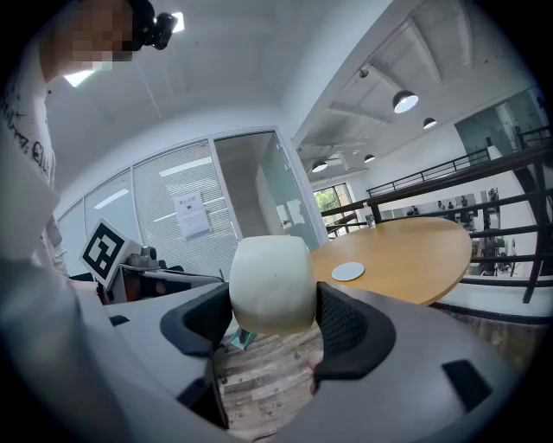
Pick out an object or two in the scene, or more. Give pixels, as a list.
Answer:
- wood-plank floor [260,382]

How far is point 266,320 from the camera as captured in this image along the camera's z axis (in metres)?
0.07

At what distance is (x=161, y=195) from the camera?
116.7cm

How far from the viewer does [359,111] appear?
301.6 centimetres

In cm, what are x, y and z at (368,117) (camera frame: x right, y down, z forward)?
(321.3, -349.8, 323.4)

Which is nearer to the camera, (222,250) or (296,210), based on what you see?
(222,250)

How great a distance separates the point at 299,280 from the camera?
0.238ft

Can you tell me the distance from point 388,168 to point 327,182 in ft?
9.46

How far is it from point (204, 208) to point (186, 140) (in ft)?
3.02

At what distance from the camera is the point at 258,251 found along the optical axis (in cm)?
8.2

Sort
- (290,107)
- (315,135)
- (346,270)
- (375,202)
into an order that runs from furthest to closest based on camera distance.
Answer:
1. (315,135)
2. (290,107)
3. (375,202)
4. (346,270)

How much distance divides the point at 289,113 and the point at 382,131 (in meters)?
5.67

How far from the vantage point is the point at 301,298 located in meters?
0.07

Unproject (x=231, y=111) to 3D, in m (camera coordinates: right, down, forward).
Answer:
(-0.631, -1.546, 1.510)

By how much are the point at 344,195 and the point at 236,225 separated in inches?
257.76

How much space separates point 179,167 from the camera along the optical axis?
1.26 metres

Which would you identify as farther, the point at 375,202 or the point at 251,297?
the point at 375,202

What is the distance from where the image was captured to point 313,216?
1.65 meters
